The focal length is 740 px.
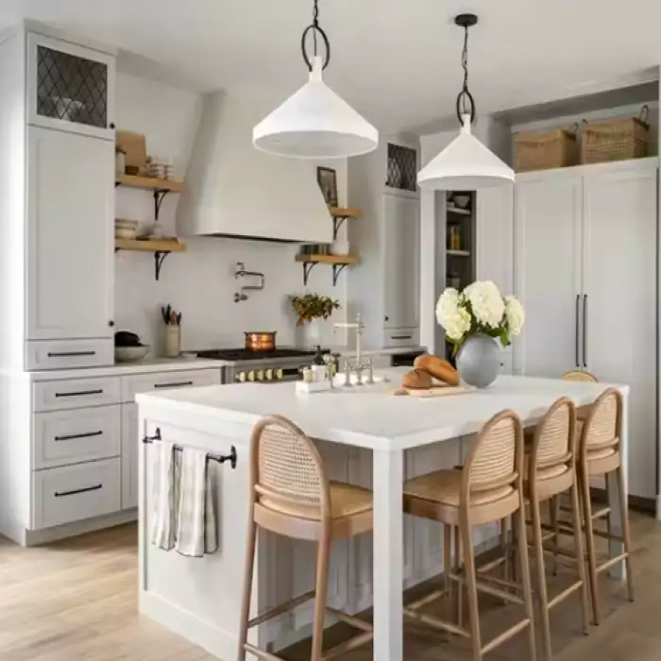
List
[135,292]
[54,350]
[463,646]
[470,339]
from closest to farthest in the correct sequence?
[463,646] < [470,339] < [54,350] < [135,292]

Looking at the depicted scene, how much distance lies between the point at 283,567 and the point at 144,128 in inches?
134

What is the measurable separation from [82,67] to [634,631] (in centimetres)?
393

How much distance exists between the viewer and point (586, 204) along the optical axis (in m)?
5.04

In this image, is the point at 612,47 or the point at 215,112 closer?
the point at 612,47

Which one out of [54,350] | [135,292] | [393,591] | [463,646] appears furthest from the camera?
[135,292]

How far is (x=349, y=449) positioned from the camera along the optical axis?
280 centimetres

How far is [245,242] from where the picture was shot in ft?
18.5

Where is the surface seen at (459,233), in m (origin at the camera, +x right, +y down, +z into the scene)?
(1.23, -0.92, 7.03)

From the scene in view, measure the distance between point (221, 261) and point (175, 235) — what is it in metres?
0.44

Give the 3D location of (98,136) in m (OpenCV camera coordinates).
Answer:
(-1.33, -1.11, 4.22)

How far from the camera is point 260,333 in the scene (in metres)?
5.35

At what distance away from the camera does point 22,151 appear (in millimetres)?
3928

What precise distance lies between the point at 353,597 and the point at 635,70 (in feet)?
12.2

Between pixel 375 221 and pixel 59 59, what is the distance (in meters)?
2.91

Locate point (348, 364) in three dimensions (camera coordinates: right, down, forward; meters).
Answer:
(0.09, 0.16, 3.48)

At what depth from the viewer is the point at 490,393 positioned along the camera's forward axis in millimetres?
3213

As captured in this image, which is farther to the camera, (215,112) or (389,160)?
(389,160)

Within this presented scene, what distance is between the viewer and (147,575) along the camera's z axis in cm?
300

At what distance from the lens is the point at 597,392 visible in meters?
3.31

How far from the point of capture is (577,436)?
10.5ft

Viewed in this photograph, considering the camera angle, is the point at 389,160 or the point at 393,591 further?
the point at 389,160

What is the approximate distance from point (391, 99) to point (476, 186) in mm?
1872
